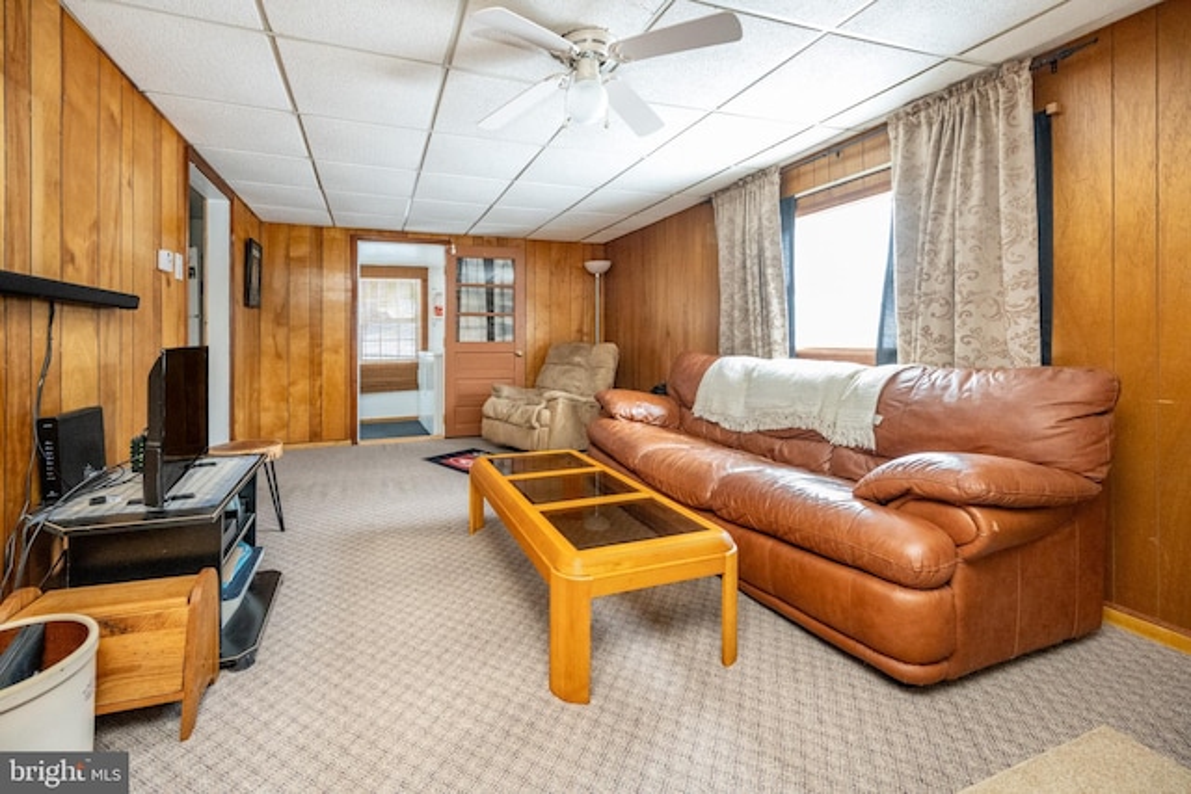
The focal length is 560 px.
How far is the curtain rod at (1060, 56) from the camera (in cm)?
226.4
